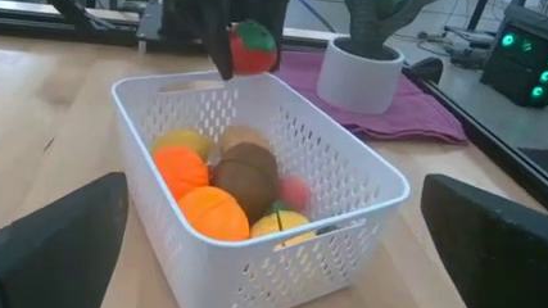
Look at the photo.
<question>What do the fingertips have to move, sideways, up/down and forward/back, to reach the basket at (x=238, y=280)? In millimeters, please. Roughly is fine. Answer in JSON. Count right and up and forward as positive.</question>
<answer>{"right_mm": -5, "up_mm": -97, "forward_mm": 83}</answer>
